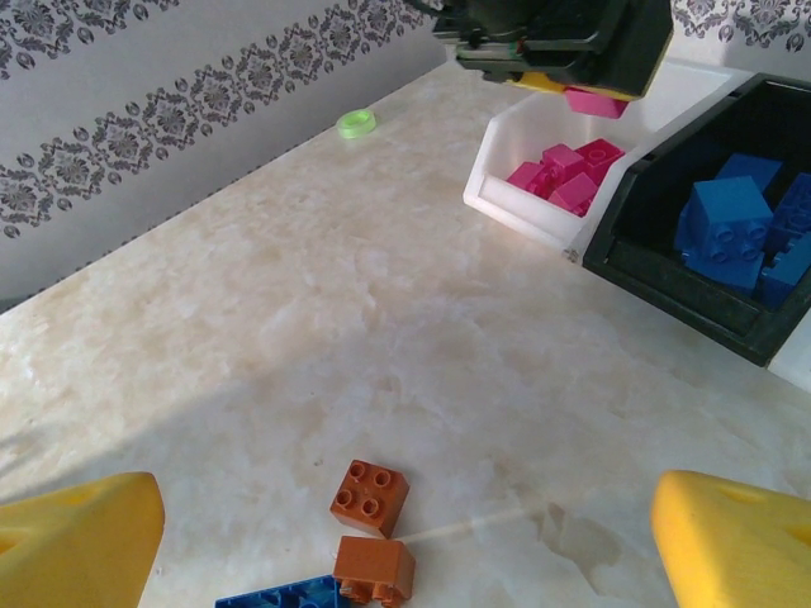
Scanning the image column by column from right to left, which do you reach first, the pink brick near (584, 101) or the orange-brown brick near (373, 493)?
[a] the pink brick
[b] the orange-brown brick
a
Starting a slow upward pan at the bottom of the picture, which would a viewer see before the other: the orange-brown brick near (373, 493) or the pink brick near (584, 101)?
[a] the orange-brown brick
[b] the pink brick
a
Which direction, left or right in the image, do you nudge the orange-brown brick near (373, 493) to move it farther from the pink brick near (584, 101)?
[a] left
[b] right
a
